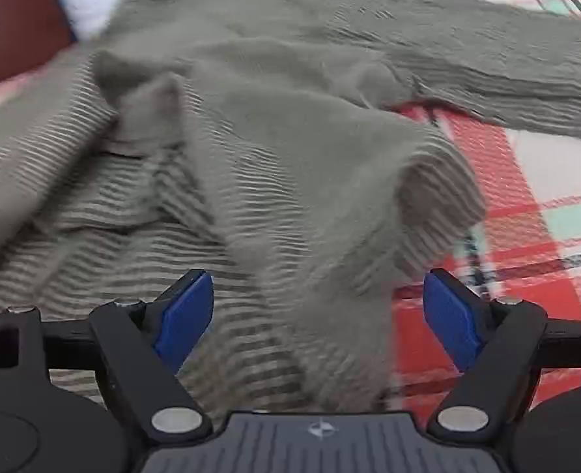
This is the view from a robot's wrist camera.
The sweater at pixel column 256, row 130 has a depth from the camera of 0.242 meters.
Measured from the camera, the closer of the spot at column 552, row 303 and the spot at column 471, row 31 is the spot at column 552, row 303.
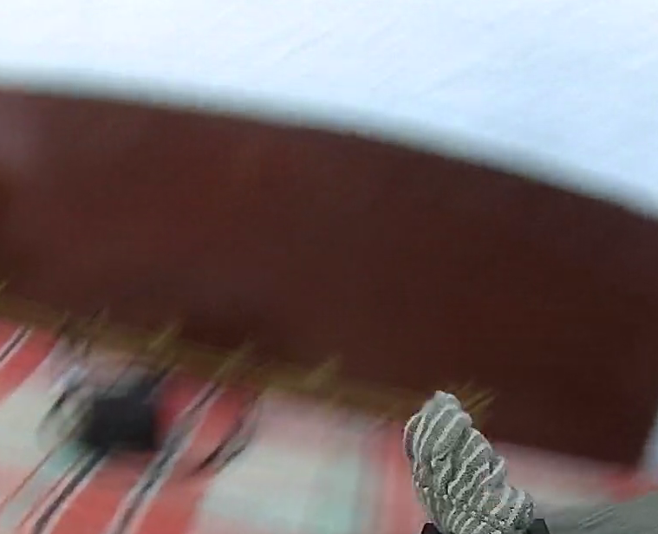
The spot at column 95, row 152 has a depth from the camera of 0.541 meters.
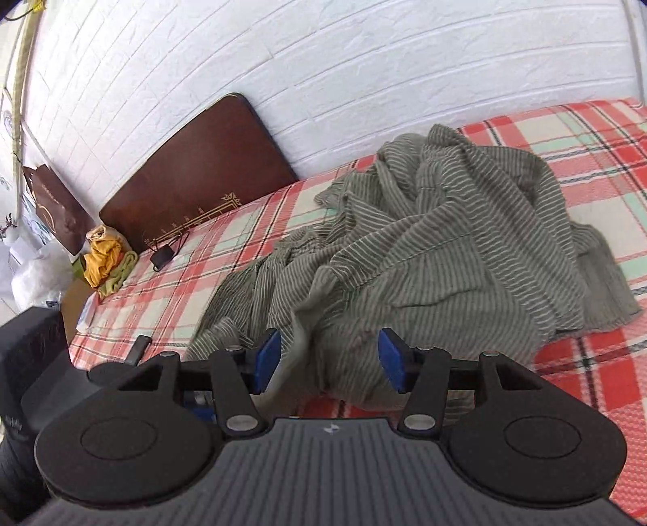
The spot at column 298, row 152 has a depth from the camera of 0.607 meters.
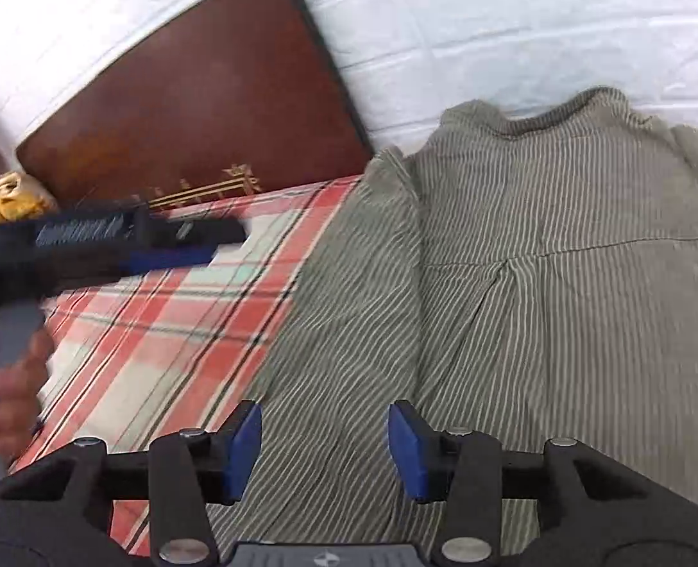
The spot at column 38, row 176 has a depth from the camera of 0.919 meters.
